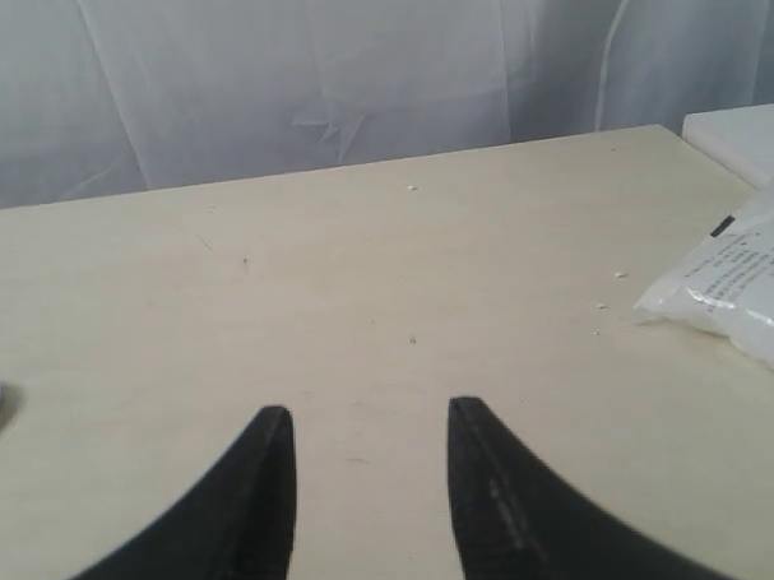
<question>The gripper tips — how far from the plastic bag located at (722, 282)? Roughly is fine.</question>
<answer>I estimate 0.33 m.</answer>
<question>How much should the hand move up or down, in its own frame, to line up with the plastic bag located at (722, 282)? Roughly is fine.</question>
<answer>You'd move 0.06 m down.</answer>
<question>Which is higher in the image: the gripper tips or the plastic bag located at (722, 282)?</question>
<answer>The plastic bag located at (722, 282) is higher in the image.</answer>
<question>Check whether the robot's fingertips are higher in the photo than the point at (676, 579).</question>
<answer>Yes.</answer>
